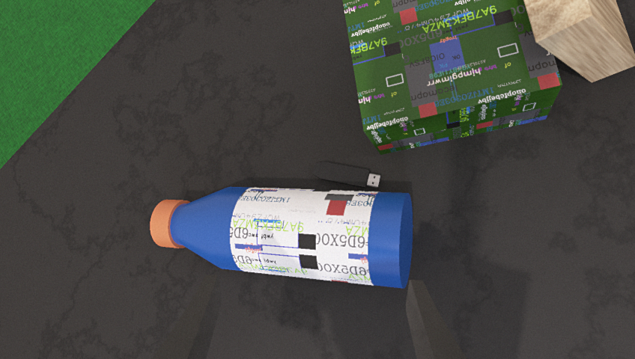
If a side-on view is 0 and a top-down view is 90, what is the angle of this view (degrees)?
67
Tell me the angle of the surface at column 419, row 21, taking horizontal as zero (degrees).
0
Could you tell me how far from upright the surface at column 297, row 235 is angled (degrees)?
82
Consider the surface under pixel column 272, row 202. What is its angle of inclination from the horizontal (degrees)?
34
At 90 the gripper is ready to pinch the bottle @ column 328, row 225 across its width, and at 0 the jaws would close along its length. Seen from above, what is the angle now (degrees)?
4
